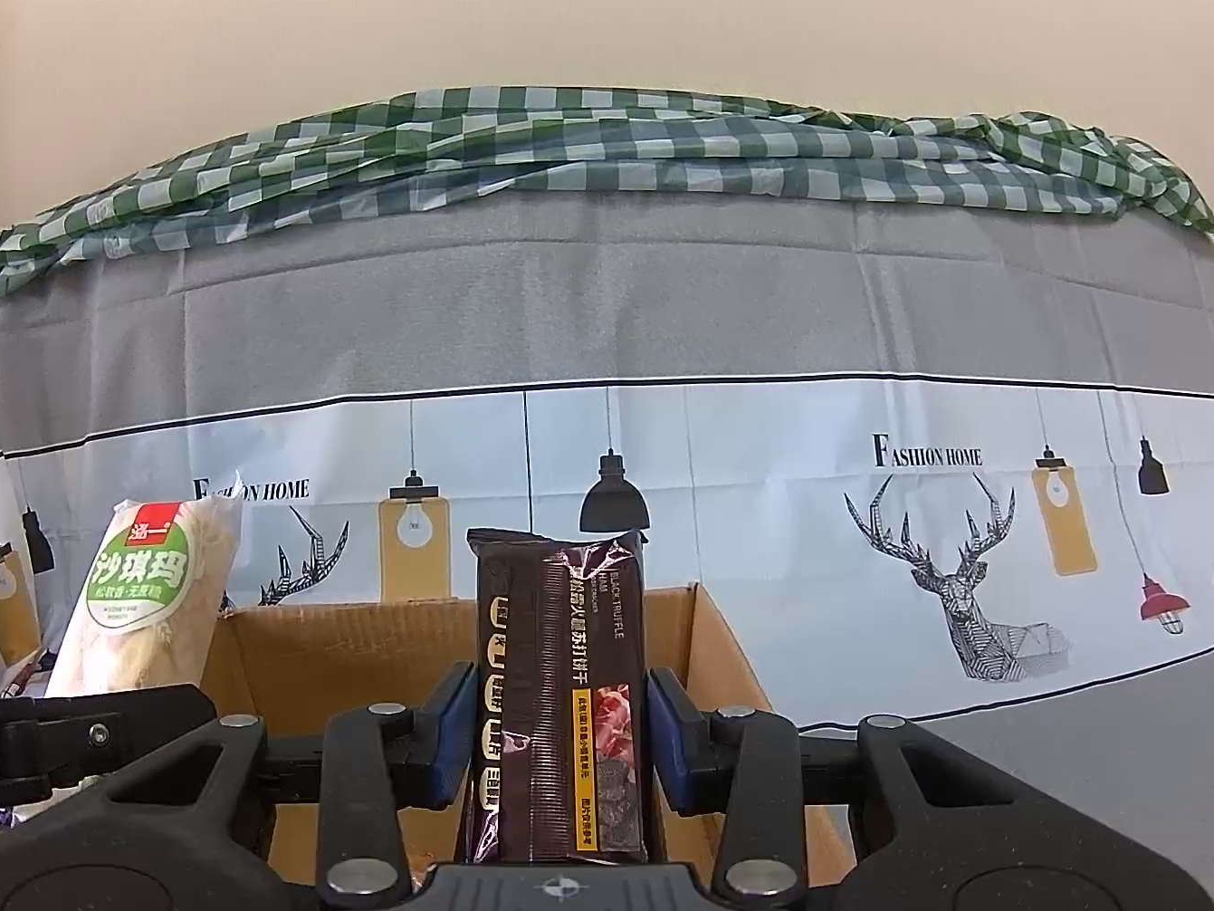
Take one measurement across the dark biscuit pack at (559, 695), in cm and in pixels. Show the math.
True size ~ 2.9 cm
Edges: (479, 695), (643, 697)
Apparent size = sqrt((643 - 479)**2 + (697 - 695)**2) = 164 px
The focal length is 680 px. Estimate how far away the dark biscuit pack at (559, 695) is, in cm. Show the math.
Depth = focal length * true size / apparent size = 680 * 2.9 / 164 = 12.0 cm
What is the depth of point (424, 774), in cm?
9.1
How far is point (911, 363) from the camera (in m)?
0.559
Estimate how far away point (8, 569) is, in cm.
47.0
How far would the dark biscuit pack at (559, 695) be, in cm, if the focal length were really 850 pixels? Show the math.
Depth = focal length * true size / apparent size = 850 * 2.9 / 164 = 15.0 cm
